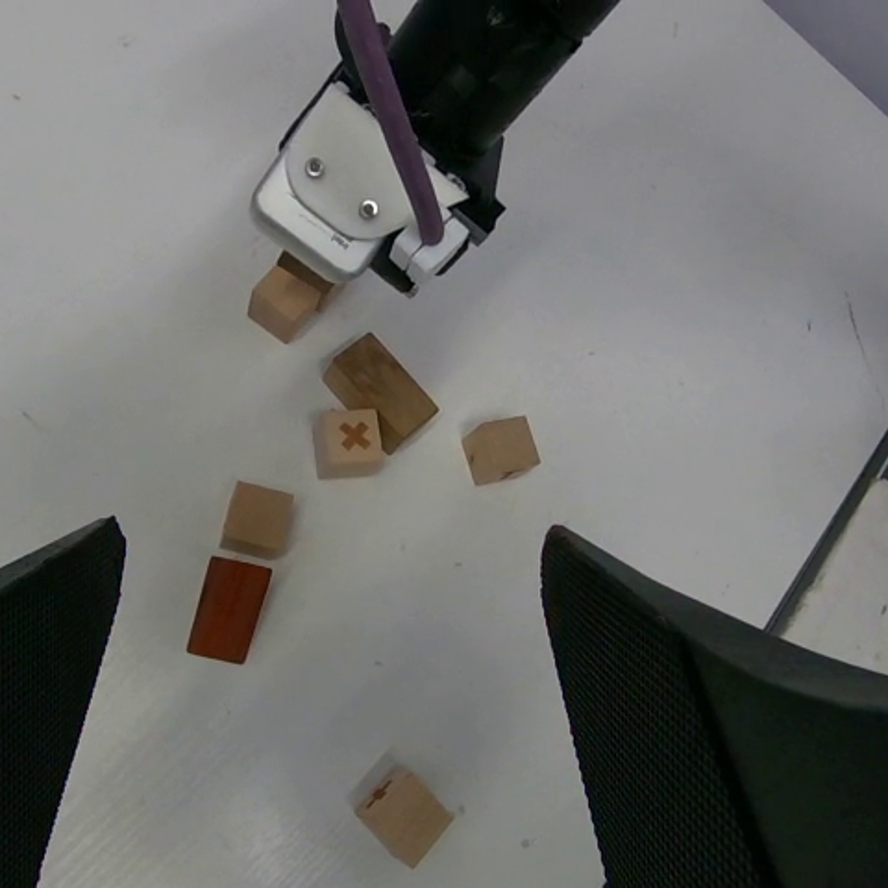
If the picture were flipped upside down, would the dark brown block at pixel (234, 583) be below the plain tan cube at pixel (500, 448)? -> no
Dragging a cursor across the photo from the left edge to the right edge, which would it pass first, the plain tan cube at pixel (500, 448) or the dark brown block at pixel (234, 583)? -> the dark brown block
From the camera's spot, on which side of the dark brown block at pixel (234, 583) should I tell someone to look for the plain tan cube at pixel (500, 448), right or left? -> right
